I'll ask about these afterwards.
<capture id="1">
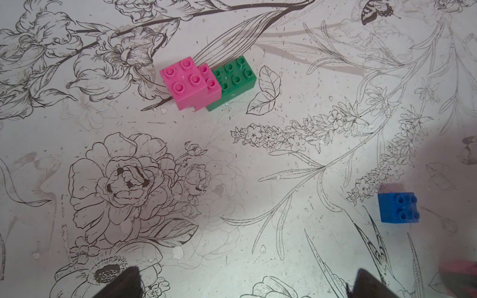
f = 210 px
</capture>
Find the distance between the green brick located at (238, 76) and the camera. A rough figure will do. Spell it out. twenty-four centimetres
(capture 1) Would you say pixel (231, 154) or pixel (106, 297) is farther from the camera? pixel (231, 154)
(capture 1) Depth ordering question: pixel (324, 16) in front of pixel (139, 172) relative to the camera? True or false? false
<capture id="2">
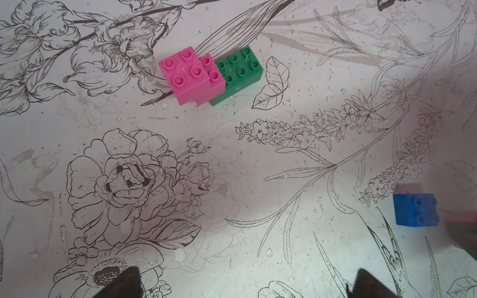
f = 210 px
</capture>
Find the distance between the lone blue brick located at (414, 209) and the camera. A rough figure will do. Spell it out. twenty-one centimetres
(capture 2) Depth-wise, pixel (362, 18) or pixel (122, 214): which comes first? pixel (122, 214)
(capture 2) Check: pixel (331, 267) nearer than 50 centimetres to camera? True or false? true
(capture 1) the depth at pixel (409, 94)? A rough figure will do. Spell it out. twenty-nine centimetres
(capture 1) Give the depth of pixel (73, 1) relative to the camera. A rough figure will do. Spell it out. twenty-seven centimetres
